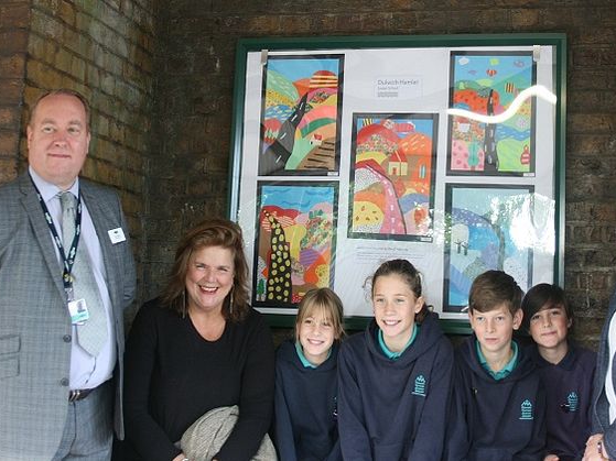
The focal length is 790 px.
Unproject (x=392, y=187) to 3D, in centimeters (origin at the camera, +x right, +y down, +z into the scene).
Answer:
(42, -21, 391)

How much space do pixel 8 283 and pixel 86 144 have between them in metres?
0.56

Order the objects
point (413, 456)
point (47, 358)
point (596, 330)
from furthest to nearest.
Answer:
point (596, 330), point (413, 456), point (47, 358)

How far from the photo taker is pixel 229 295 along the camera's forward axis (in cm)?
337

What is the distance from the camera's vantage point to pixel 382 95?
3973 mm

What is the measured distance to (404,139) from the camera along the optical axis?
392 cm

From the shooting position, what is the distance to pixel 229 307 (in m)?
3.36

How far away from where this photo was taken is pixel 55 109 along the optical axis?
9.14 feet

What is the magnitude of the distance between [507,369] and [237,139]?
179 centimetres

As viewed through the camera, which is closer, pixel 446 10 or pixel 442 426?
pixel 442 426

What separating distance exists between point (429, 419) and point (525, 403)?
16.1 inches

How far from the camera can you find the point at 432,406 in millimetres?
3164

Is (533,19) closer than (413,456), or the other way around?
(413,456)

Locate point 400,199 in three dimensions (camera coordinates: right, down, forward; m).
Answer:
(0.46, -0.15, 3.90)

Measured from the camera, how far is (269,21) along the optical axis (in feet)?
13.8

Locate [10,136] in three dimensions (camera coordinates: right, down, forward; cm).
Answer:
(-118, -37, 318)

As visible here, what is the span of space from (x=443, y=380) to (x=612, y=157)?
145 centimetres

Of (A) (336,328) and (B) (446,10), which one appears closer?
(A) (336,328)

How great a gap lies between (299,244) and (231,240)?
2.40ft

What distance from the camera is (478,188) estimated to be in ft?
12.6

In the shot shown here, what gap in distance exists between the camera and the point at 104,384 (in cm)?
290

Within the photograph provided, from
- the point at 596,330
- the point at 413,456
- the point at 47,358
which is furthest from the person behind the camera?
the point at 596,330

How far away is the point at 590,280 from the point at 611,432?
3.94 feet
